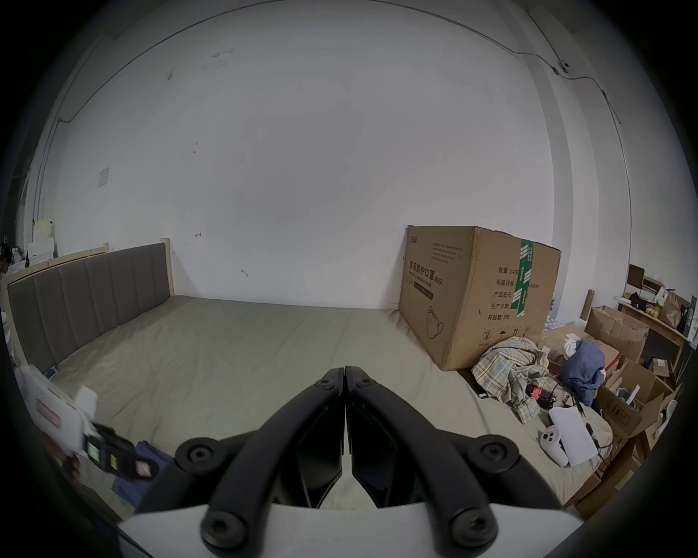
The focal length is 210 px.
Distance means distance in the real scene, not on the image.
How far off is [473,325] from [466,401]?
250 millimetres

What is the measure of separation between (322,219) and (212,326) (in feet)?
2.550

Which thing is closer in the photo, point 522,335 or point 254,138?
point 522,335

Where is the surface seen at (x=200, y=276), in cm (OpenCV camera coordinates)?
(-95.2, -1.9, 110.2)

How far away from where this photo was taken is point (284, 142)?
0.963 metres

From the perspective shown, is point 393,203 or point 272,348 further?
point 393,203

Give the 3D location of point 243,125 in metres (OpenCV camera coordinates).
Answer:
(-0.632, -0.923, 0.909)

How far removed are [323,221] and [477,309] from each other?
0.861 metres

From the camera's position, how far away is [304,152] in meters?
0.989

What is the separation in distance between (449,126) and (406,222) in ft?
2.398

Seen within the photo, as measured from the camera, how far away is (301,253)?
1123 mm

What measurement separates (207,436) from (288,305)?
860 mm

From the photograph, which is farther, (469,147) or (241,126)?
(469,147)

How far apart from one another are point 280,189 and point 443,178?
949 mm

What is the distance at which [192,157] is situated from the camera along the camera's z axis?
0.915 metres

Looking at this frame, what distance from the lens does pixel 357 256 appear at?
3.774ft

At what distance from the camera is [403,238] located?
1.142m

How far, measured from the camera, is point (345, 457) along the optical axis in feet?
1.025

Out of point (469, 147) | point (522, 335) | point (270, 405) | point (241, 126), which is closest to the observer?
point (270, 405)

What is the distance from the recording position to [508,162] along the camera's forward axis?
1.028 meters

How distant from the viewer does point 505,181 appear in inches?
41.94

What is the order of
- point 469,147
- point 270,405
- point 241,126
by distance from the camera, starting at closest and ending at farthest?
point 270,405 < point 241,126 < point 469,147

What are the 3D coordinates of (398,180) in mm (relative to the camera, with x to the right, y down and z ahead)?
(277, -558, 1060)
